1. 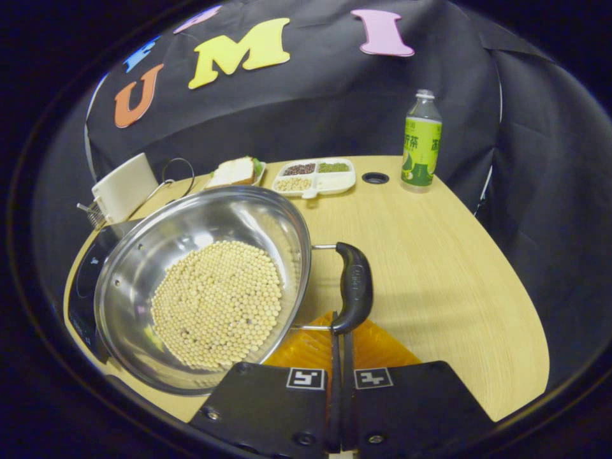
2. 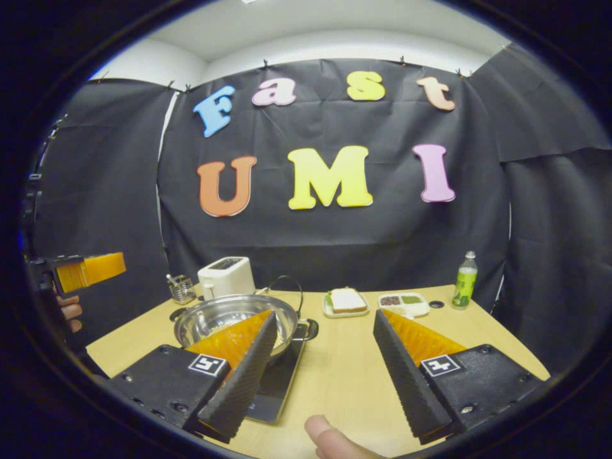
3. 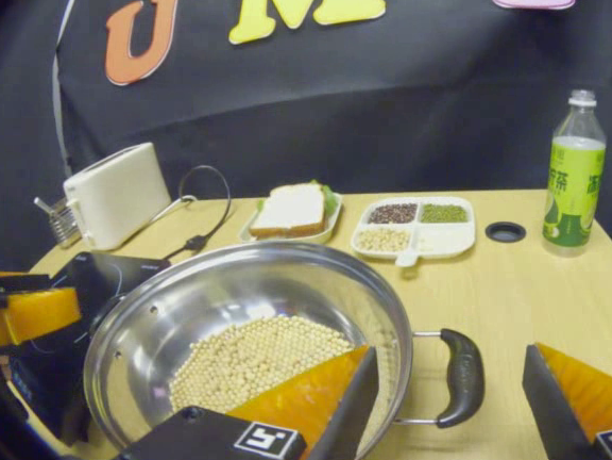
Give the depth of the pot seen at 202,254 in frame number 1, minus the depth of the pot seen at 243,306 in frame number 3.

-0.095 m

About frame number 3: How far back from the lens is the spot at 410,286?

Approx. 0.353 m

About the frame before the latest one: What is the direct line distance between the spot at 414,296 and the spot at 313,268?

Approx. 0.456 m

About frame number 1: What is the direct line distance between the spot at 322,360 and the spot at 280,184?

Approx. 0.369 m

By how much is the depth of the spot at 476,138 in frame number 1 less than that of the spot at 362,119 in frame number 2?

0.352 m

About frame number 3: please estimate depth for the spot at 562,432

Approx. 0.063 m

